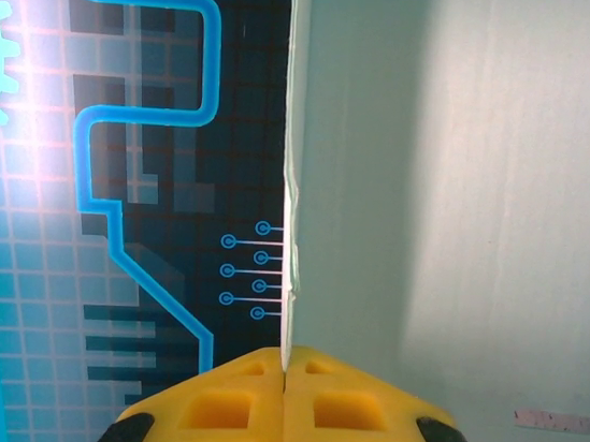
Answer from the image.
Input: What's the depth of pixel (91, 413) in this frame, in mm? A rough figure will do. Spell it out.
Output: Five hundred thirty-eight millimetres.
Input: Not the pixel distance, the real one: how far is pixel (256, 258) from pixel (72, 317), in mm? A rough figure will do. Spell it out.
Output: Two hundred thirty-six millimetres.
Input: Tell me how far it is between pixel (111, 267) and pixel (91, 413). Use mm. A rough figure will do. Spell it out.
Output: Two hundred twelve millimetres.
